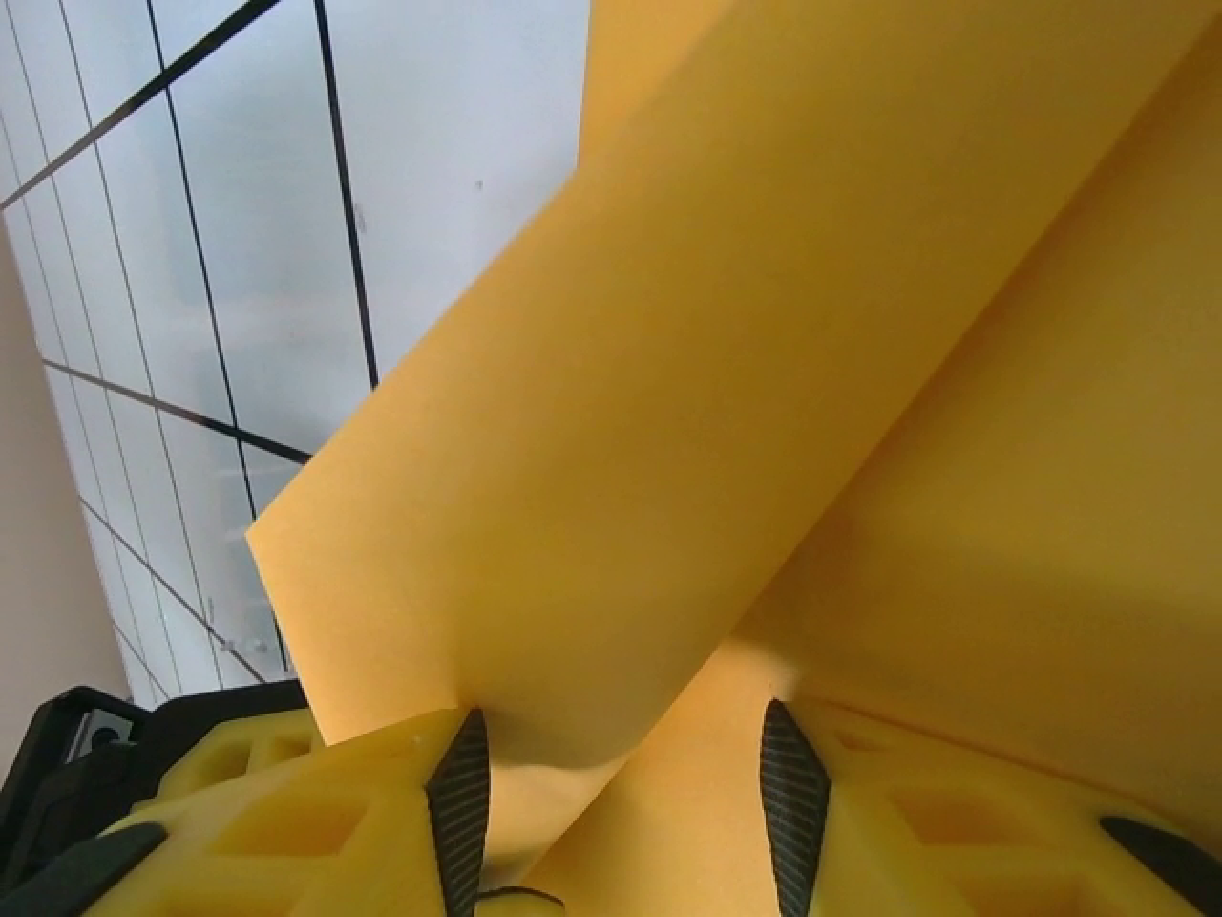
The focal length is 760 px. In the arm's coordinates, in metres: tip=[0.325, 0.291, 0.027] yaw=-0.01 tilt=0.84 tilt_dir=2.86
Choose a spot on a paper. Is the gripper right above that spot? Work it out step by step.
Paper: at (764, 383)
Where the gripper would land: (635, 740)
Gap right in the image ≈ 0.017 m
Gap up in the image ≈ 0.046 m
Image right, in the arm's axes = (cos(yaw), sin(yaw)) = (cos(-0.01), sin(-0.01)) = (1.000, -0.010)
Image up, in the arm's axes = (-sin(yaw), cos(yaw)) = (0.010, 1.000)
Move = gap right × image right + gap up × image up = 0.017 × (1.000, -0.010) + 0.046 × (0.010, 1.000) = (0.017, 0.046) m
Target = tip + move = (0.325, 0.291) + (0.017, 0.046) = (0.342, 0.337) m
Distance to move = √(0.017² + 0.046²) = 0.049 m
Lined up (within 0.02 m)? 0.049 ≥ 0.02, so no
